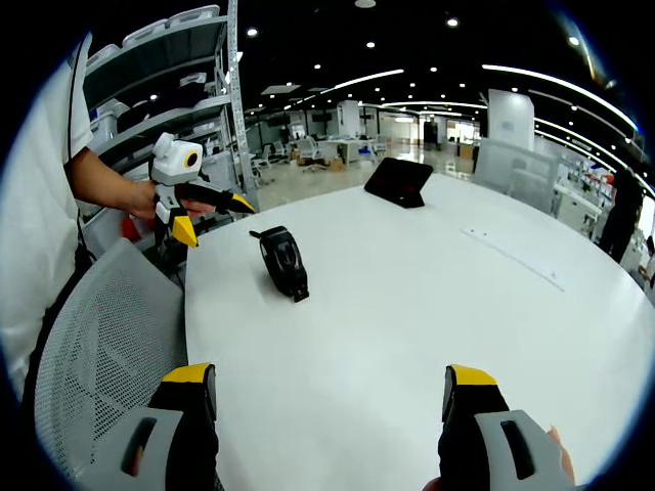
dist the point at (326, 347) to the point at (438, 380) (centimetres):
12.8
Distance (the point at (344, 265), the point at (243, 294)) (centimetres):
17.7
farther of the point at (249, 222) and the point at (438, 380):
point at (249, 222)
estimated 3D distance, the point at (212, 353) to the point at (249, 222) (centimetres):
44.0
deeper of the point at (243, 294) and the point at (326, 347):
point at (243, 294)
